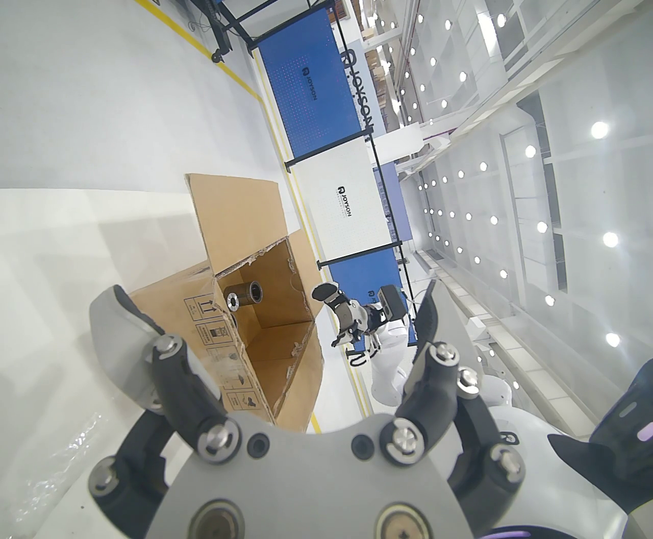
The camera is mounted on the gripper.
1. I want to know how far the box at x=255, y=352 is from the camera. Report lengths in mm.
~551 mm
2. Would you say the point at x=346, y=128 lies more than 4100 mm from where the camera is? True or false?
False
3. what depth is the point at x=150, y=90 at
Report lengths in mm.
~1276 mm
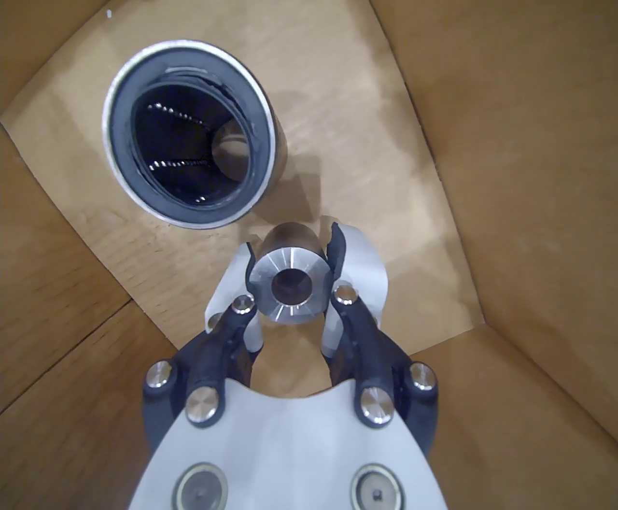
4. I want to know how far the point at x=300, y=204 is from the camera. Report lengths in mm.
~138 mm
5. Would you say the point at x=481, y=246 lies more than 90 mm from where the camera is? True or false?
True
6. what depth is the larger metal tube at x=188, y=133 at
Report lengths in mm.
~93 mm
